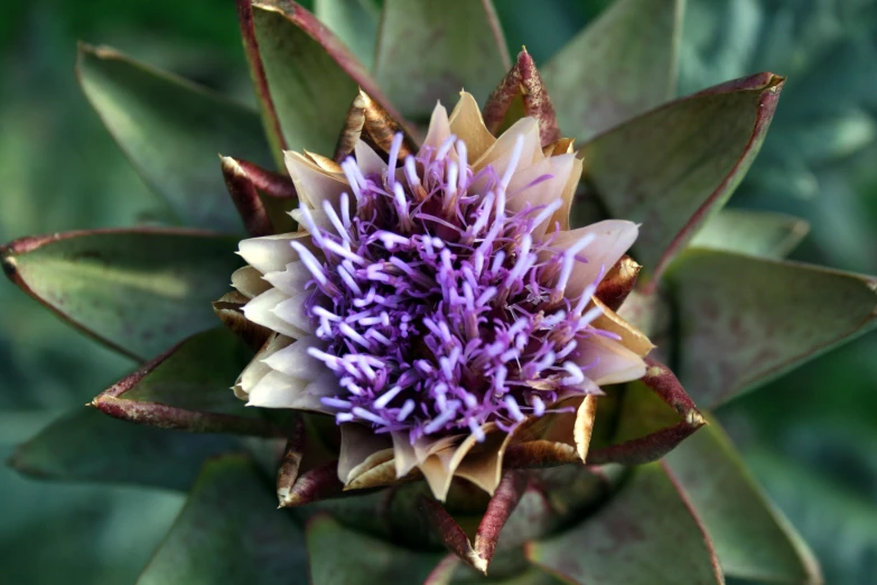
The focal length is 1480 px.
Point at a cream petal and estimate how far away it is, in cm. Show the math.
Pixel: (595, 251)
Endpoints: (565, 291), (634, 223)
Apparent span = √((634 - 565)² + (291 - 223)²) = 97 px
True span ≈ 1.4 cm
Distance from the camera = focal length × true span / apparent span = 1480 × 1.4 / 97 = 21.4 cm
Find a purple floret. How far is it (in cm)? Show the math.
Pixel: (445, 298)
Endpoints: (344, 161), (528, 415)
Apparent span = √((528 - 344)² + (415 - 161)²) = 314 px
True span ≈ 4.5 cm
Distance from the camera = focal length × true span / apparent span = 1480 × 4.5 / 314 = 21.2 cm
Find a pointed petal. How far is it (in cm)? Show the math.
Pixel: (680, 163)
Endpoints: (615, 216), (774, 75)
Apparent span = √((774 - 615)² + (216 - 75)²) = 213 px
True span ≈ 3.4 cm
Distance from the camera = focal length × true span / apparent span = 1480 × 3.4 / 213 = 23.6 cm
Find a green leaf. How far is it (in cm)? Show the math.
Pixel: (117, 452)
Endpoints: (16, 449), (240, 449)
Apparent span = 240 - 16 = 224 px
True span ≈ 4.0 cm
Distance from the camera = focal length × true span / apparent span = 1480 × 4.0 / 224 = 26.4 cm
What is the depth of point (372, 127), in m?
0.220
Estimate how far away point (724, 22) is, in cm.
31.7
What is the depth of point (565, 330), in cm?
21.1
